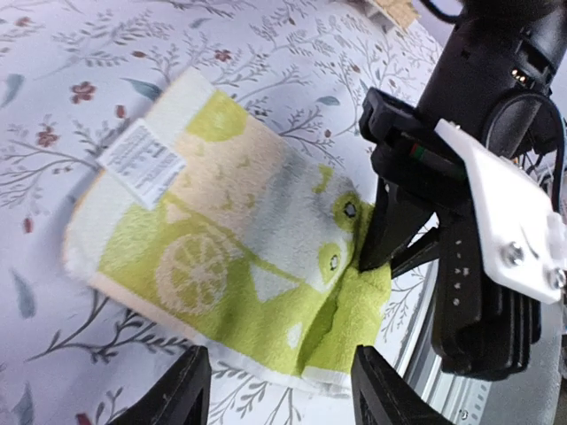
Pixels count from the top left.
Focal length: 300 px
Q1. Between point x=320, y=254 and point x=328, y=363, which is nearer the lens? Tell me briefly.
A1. Of point x=328, y=363 and point x=320, y=254, the camera is closer to point x=328, y=363.

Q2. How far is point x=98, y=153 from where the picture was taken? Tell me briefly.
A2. In camera coordinates, point x=98, y=153 has a depth of 14.2 centimeters.

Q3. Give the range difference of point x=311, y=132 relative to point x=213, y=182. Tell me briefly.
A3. The additional distance from the camera to point x=311, y=132, beyond point x=213, y=182, is 5.9 centimeters.

